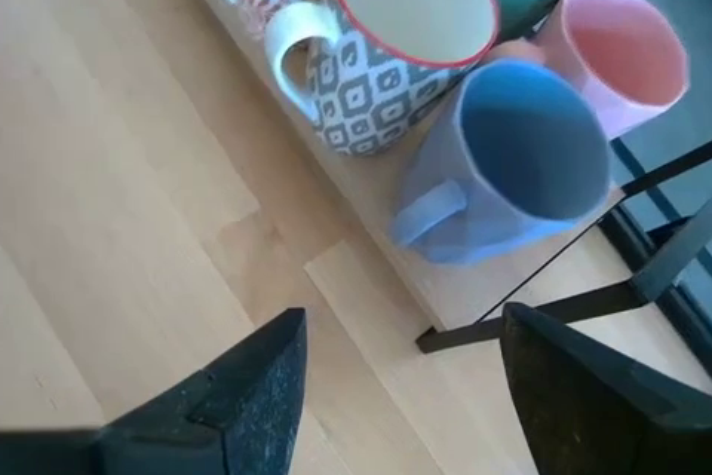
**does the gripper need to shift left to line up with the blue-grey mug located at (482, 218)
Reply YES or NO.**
NO

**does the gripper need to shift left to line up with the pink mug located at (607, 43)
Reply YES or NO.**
NO

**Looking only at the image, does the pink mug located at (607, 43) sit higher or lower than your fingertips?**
The pink mug located at (607, 43) is higher in the image.

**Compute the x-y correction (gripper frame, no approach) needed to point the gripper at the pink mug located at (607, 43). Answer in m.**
Shift 0.142 m to the right and 0.072 m up.

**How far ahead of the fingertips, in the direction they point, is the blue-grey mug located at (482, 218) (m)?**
About 0.122 m, forward only.

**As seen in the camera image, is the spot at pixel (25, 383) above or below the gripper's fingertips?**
In the camera image, the spot at pixel (25, 383) is below the gripper's fingertips.

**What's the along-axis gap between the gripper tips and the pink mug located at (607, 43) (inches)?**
About 9.1 in, forward only.

